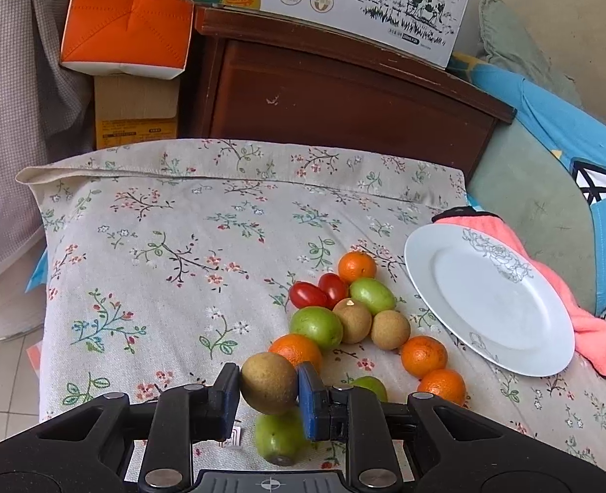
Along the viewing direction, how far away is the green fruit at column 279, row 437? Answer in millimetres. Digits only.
152
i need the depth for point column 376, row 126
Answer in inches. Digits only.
18.5
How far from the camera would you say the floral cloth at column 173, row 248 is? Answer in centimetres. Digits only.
26.8
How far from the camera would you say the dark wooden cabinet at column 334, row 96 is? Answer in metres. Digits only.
0.425
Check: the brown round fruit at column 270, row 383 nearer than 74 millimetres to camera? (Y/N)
N
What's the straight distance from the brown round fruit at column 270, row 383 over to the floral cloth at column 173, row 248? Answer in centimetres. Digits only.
16.9
